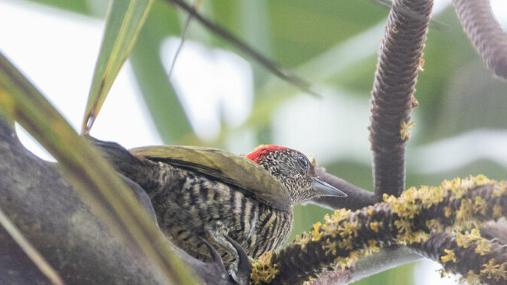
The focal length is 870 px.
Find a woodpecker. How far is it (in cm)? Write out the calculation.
Position in the image: (222, 194)
Opposite edges: (95, 144), (342, 196)
Apparent span = √((342 − 95)² + (196 − 144)²) = 252 px
Physical span ≈ 15.0 cm
Distance from the camera = focal length × physical span ÷ apparent span = 870 × 15.0 ÷ 252 = 51.8 cm
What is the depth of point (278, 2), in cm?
73.1
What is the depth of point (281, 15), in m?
0.730
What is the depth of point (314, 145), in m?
0.735
